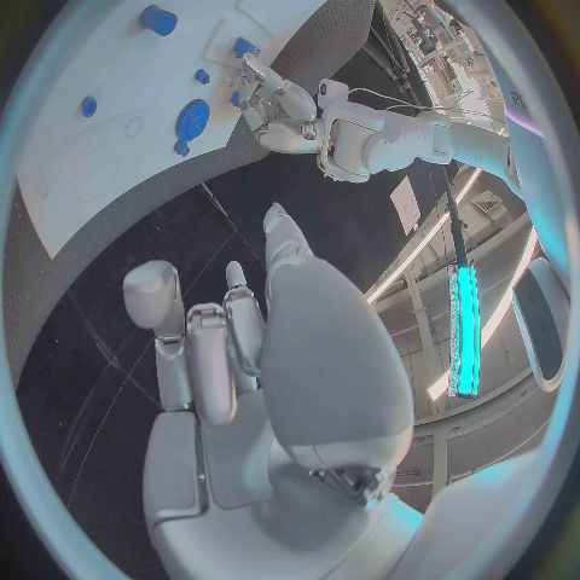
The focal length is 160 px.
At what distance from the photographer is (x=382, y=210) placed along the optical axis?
0.98 metres

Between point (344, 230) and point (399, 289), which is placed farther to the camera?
point (399, 289)

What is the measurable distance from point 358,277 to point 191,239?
1.11 m

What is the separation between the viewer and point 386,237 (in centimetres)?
103.2

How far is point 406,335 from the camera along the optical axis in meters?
2.31

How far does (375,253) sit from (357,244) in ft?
0.53

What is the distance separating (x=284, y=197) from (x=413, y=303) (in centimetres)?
232.2

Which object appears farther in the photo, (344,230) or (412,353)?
(412,353)

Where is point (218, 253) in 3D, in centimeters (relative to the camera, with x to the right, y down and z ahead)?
(-38.8, -16.4, 89.4)

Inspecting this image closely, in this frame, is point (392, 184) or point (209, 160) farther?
point (392, 184)

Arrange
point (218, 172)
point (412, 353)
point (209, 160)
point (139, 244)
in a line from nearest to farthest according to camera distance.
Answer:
point (209, 160), point (218, 172), point (139, 244), point (412, 353)

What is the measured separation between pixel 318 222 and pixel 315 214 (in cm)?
4.7

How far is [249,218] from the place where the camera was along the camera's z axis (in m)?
1.00

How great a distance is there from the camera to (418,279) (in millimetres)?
2562

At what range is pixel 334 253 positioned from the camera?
3.537 feet

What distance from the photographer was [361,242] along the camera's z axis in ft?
3.44

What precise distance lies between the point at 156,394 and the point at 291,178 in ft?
3.80

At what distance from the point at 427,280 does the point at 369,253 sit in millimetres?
2358

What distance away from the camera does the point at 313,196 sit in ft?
3.17

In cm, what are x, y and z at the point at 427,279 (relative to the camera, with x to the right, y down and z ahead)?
(262.4, -12.3, 231.8)

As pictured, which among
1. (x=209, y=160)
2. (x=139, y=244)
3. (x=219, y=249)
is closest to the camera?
(x=209, y=160)

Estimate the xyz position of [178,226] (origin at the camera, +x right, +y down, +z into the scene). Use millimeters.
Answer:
(-567, -263, 734)

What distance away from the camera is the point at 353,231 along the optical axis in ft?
3.38
